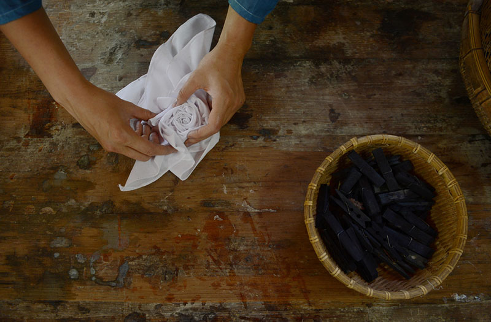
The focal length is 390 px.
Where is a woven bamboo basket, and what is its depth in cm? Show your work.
Location: (437, 216)
Opposite edges: (354, 138), (436, 287)
Size in the image = sqrt((436 - 354)**2 + (287 - 138)**2) = 170 px
Real size ~ 24.0 cm
Depth = focal length * real size / size in the image = 390 * 24.0 / 170 = 55.1 cm
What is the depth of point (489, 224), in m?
0.614
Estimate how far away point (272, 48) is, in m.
0.689
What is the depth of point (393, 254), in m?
0.564
